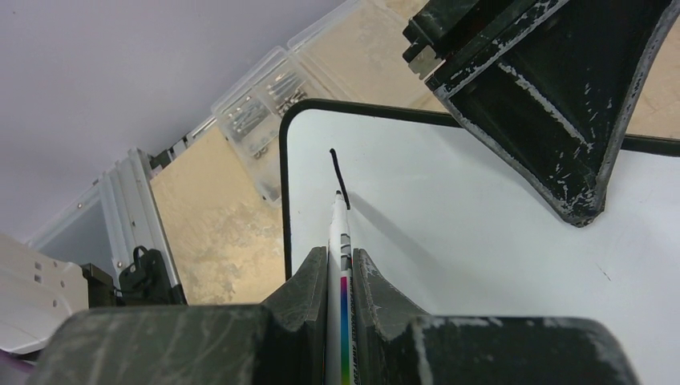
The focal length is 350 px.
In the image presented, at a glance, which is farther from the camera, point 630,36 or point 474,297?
point 474,297

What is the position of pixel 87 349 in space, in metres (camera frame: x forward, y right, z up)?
(0.031, -0.024, -0.014)

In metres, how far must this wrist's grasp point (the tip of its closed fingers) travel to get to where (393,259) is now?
0.050

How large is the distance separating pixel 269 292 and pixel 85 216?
1.255ft

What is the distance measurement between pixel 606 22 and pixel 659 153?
0.056 metres

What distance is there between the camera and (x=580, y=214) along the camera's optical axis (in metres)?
0.137

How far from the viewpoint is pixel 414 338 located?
0.107ft

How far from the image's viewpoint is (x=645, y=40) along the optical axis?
0.323 feet

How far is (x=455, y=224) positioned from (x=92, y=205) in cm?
61.1

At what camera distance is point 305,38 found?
505 millimetres

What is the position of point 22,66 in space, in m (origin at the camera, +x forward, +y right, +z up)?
(0.411, -0.387, 0.156)

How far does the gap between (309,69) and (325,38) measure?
0.054m

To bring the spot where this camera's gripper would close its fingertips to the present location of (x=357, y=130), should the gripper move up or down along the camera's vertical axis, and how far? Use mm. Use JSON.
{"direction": "up", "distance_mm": 61}

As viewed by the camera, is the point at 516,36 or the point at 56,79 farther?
the point at 56,79

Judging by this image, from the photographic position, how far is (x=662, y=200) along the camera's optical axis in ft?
0.413

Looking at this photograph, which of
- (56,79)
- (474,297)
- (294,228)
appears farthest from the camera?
(56,79)

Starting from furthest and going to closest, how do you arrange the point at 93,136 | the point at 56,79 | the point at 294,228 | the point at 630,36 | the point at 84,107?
1. the point at 93,136
2. the point at 84,107
3. the point at 56,79
4. the point at 294,228
5. the point at 630,36

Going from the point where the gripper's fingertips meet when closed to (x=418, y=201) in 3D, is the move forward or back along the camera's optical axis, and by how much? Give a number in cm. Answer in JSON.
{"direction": "forward", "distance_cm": 2.8}

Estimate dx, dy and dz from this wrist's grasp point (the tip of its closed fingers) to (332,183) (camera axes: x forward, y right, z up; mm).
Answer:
(49, -6, 34)

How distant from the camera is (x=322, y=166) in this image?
0.647ft

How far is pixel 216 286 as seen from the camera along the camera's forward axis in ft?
1.405

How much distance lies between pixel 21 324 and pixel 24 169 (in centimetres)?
35.6

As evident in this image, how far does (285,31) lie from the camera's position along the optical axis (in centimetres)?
54.4

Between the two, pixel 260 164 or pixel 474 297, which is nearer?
pixel 474 297

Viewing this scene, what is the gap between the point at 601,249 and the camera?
0.463ft

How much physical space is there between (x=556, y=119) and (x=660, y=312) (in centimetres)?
8.5

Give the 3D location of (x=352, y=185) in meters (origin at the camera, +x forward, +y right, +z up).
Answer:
(0.191, 0.003, 0.006)
